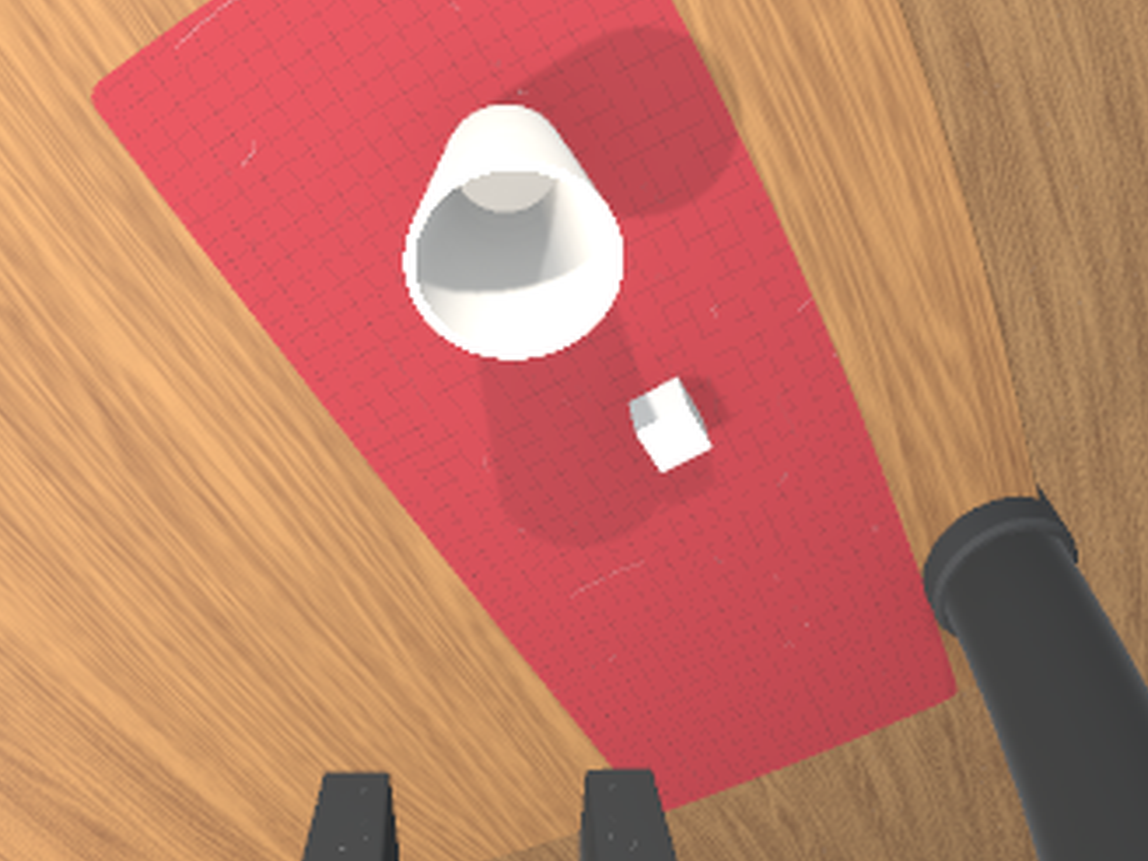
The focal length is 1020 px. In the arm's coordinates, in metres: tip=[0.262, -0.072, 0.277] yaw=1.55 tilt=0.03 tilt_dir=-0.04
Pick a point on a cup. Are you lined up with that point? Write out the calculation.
Cup: pixel (512, 239)
Where the gripper would land: (479, 121)
Error right in the image ≈ 0.012 m
Error up in the image ≈ -0.041 m
Image right, in the arm's axes = (cos(yaw), sin(yaw)) = (cos(1.55), sin(1.55)) = (0.021, 1.000)
Image up, in the arm's axes = (-sin(yaw), cos(yaw)) = (-1.000, 0.021)
Move = error right × image right + error up × image up = 0.012 × (0.021, 1.000) + (-0.041) × (-1.000, 0.021) = (0.041, 0.011) m
Target = tip + move = (0.262, -0.072) + (0.041, 0.011) = (0.303, -0.061) m
Distance to move = √(0.041² + 0.011²) = 0.042 m
Lined up (within 0.02 m)? 0.042 ≥ 0.02, so no
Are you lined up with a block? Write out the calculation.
Block: pixel (670, 425)
Where the gripper would land: (479, 121)
Error right in the image ≈ 0.081 m
Error up in the image ≈ -0.128 m
Image right, in the arm's axes = (cos(yaw), sin(yaw)) = (cos(1.55), sin(1.55)) = (0.021, 1.000)
Image up, in the arm's axes = (-sin(yaw), cos(yaw)) = (-1.000, 0.021)
Move = error right × image right + error up × image up = 0.081 × (0.021, 1.000) + (-0.128) × (-1.000, 0.021) = (0.130, 0.078) m
Target = tip + move = (0.262, -0.072) + (0.130, 0.078) = (0.392, 0.006) m
Distance to move = √(0.130² + 0.078²) = 0.152 m
Lined up (within 0.02 m)? 0.152 ≥ 0.02, so no
